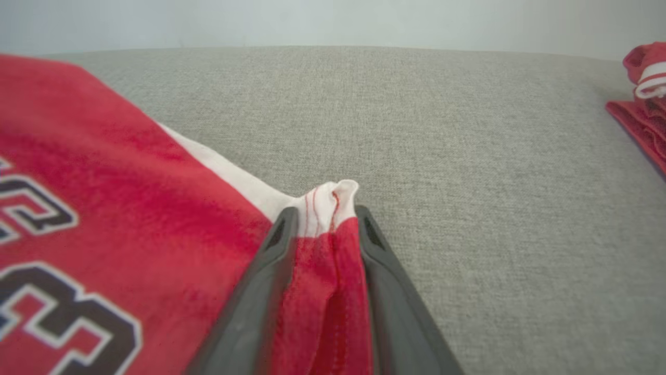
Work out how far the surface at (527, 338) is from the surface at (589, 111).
I'd say 144 mm.

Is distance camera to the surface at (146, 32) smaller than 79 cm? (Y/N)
Y

